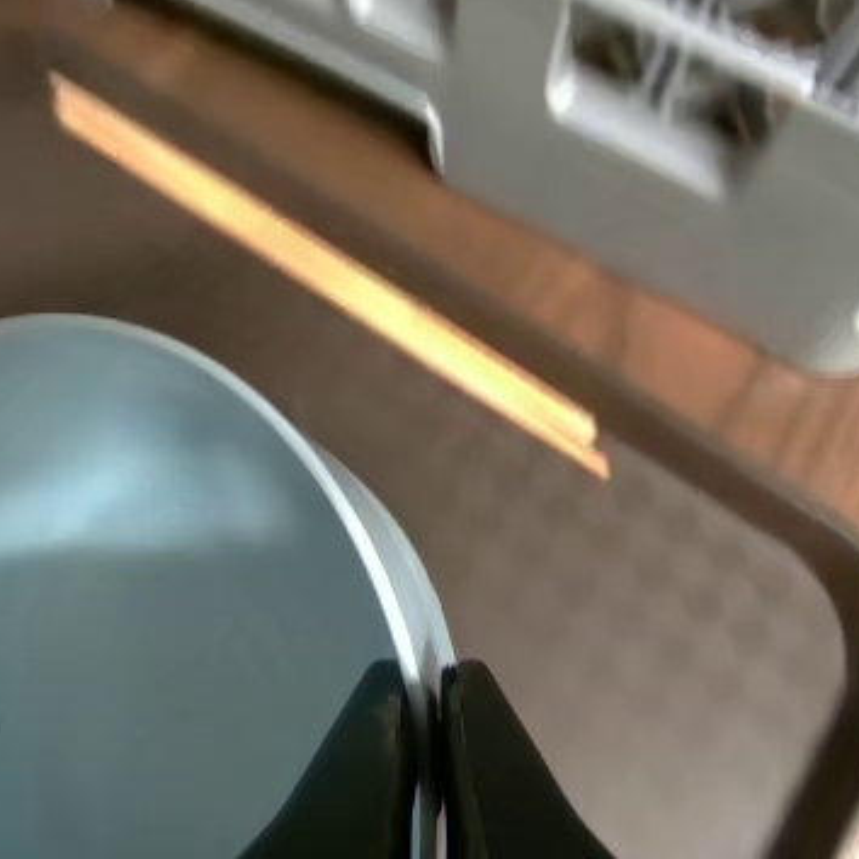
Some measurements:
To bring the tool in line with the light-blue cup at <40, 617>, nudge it left.
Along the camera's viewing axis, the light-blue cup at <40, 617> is 14.5 cm out.
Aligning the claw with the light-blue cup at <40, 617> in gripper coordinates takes 7.2 cm to the left and 2.4 cm down.
